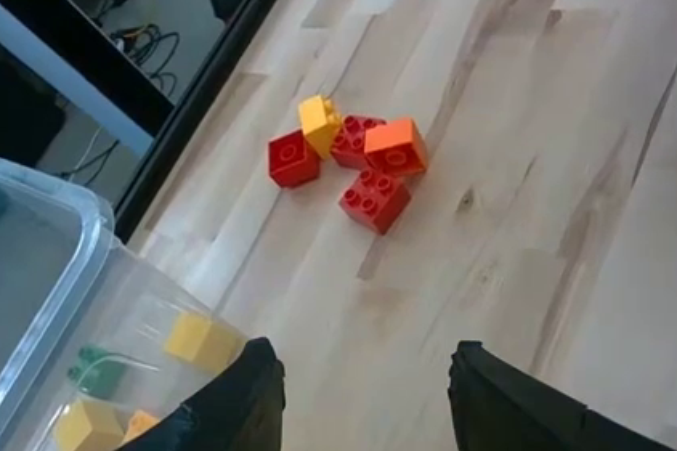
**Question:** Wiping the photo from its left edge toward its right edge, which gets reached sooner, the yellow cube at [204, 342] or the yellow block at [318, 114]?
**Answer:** the yellow cube

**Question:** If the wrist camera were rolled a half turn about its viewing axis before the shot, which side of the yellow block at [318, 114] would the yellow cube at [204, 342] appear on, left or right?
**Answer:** right

